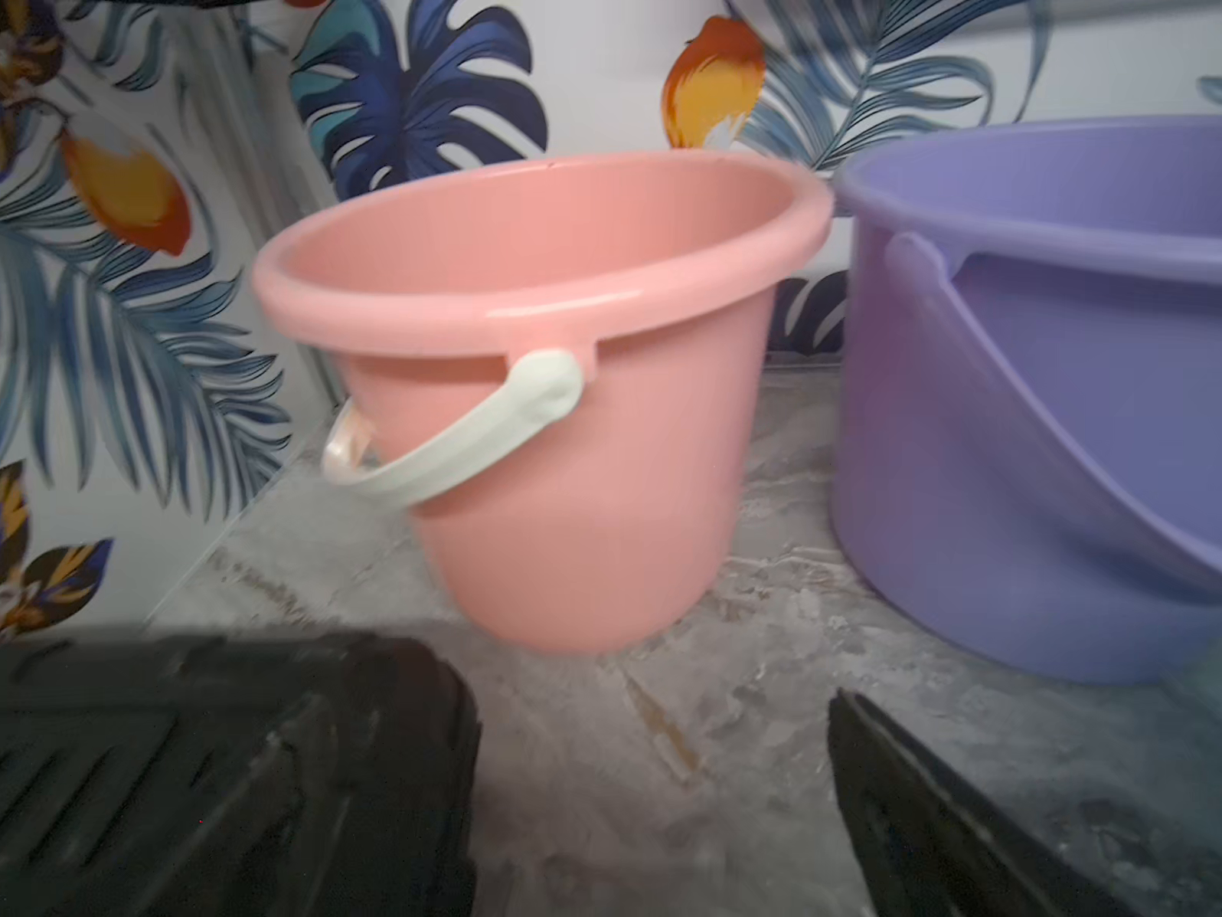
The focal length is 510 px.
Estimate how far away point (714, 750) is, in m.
0.19
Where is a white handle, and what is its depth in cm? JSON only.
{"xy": [536, 397], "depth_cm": 12.2}
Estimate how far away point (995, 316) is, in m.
0.15
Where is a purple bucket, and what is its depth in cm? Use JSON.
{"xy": [1082, 457], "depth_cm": 13.4}
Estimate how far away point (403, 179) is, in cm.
43.6
